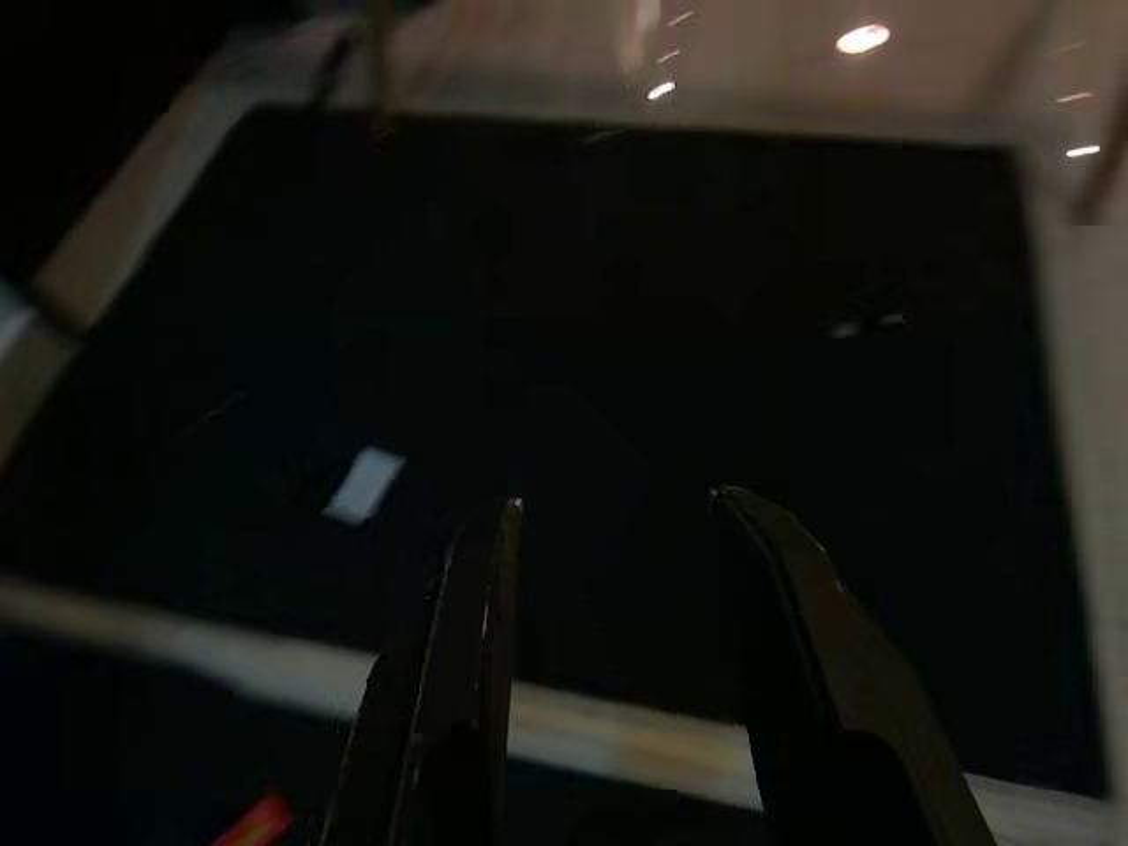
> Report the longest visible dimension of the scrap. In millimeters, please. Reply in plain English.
Somewhere around 95 millimetres.
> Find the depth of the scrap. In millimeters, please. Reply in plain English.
I'd estimate 848 millimetres.
